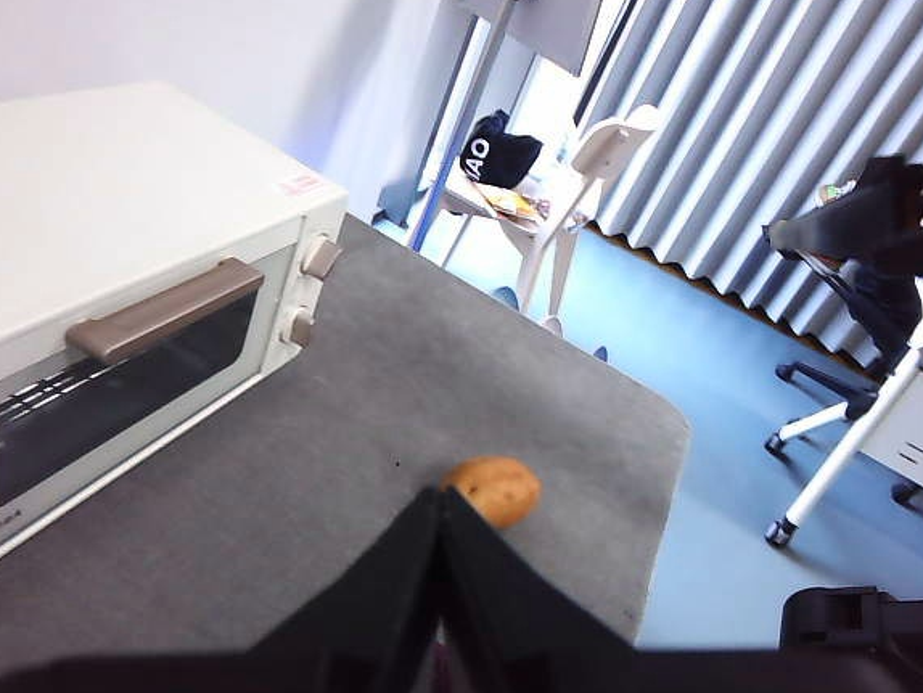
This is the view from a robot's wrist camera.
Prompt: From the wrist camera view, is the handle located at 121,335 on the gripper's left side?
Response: Yes.

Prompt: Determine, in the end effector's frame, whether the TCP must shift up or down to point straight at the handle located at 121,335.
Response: In the gripper's own frame, the vertical direction toward the handle located at 121,335 is down.

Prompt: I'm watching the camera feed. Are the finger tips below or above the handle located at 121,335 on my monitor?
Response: The finger tips appear below the handle located at 121,335 in the photo.

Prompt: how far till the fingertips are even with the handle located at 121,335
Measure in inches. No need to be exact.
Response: Depth-wise, along the approach, the handle located at 121,335 lies in front of the fingers by 11 in.

